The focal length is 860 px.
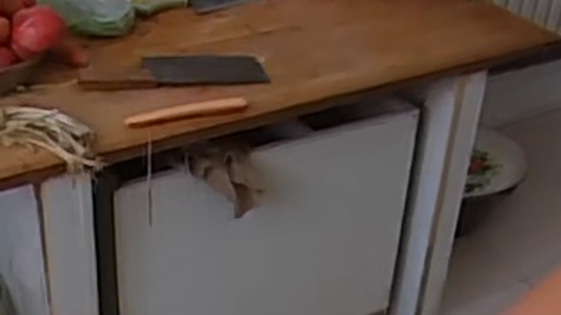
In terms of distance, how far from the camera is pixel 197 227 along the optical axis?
156.8 centimetres

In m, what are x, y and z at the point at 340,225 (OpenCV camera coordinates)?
(0.122, 0.139, 1.744)

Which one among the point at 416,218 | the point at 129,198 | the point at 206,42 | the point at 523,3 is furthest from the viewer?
the point at 523,3

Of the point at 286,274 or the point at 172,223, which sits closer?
the point at 172,223

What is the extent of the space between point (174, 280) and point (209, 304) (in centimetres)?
10.5

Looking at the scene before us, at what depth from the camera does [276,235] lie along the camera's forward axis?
166.9 cm

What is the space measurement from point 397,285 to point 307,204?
35.0cm

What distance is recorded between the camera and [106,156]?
122.0 cm

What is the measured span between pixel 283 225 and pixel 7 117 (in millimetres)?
612

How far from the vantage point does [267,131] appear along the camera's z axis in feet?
4.850

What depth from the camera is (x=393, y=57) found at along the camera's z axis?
1532 mm

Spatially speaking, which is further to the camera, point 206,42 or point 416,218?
point 416,218

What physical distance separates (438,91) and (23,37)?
76.0cm

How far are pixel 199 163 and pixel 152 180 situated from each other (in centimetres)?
10.1

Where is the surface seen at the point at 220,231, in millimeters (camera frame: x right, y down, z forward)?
(-112, 139, 1601)

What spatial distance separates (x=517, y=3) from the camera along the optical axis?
222.3 cm

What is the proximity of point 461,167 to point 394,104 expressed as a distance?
24.3 cm

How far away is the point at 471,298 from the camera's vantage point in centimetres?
209.1

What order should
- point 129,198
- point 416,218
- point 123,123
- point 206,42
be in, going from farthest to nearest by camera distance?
point 416,218
point 206,42
point 129,198
point 123,123

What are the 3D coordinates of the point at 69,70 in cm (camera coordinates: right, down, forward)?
(-34.6, -14.3, 140.2)

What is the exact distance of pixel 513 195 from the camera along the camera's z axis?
7.282 ft

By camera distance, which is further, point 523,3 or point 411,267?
point 523,3

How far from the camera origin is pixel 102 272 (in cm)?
151.5
